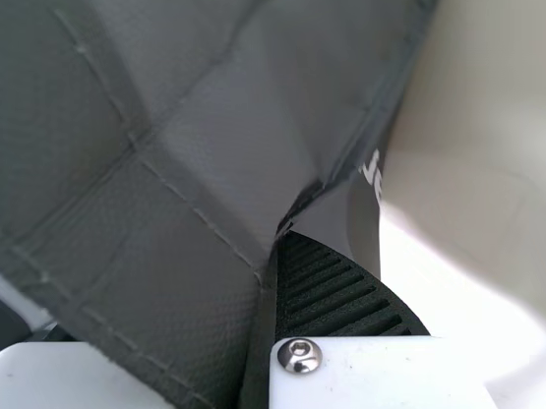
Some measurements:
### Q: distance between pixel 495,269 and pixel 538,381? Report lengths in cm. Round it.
about 6 centimeters

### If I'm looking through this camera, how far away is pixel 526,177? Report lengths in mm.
about 221 millimeters

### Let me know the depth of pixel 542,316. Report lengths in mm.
about 198 millimeters

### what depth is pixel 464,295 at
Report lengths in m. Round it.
about 0.23 meters

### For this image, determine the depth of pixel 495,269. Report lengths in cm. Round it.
about 22 centimeters

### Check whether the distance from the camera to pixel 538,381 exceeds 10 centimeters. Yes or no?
yes

